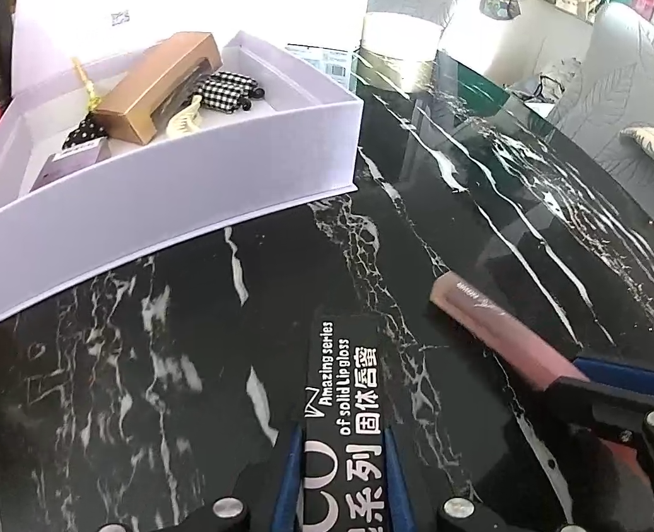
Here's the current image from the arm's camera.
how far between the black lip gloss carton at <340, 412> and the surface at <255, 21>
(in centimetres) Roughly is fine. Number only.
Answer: 43
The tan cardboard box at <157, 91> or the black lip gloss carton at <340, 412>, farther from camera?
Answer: tan cardboard box
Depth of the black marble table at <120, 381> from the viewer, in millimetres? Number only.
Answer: 137
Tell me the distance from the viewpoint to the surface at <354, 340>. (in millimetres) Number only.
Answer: 126
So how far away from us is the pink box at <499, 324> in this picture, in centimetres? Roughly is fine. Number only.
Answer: 15
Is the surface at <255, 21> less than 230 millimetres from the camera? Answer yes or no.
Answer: No.
